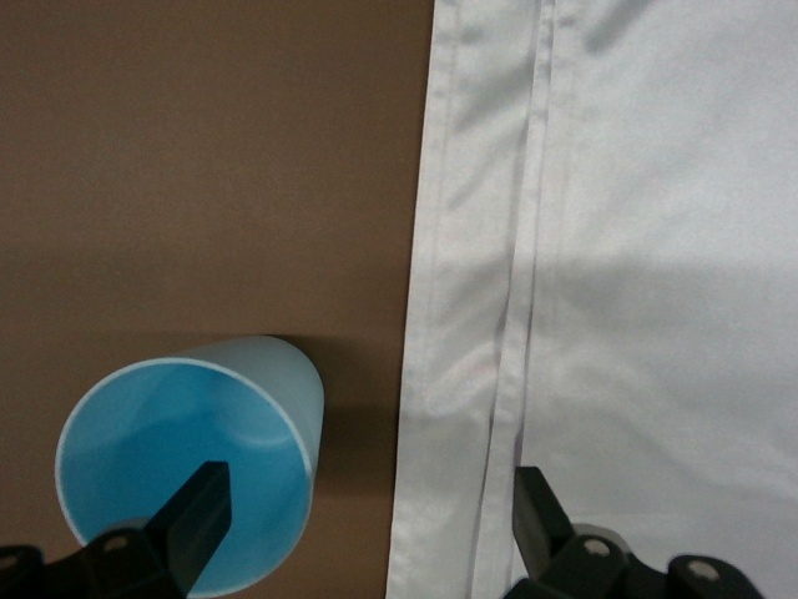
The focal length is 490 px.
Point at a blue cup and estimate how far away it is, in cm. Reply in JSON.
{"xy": [240, 402], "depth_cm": 22.3}
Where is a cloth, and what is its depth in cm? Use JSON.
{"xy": [602, 308], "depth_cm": 21.5}
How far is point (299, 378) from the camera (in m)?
0.19
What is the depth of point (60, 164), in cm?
20.9
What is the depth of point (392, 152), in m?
0.21
